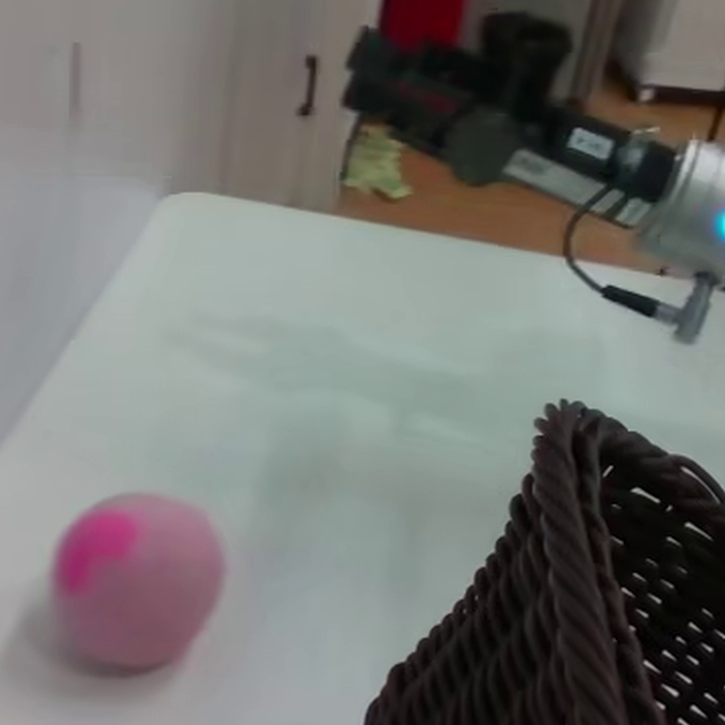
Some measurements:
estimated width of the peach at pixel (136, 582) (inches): 2.4
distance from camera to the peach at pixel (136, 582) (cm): 44.4
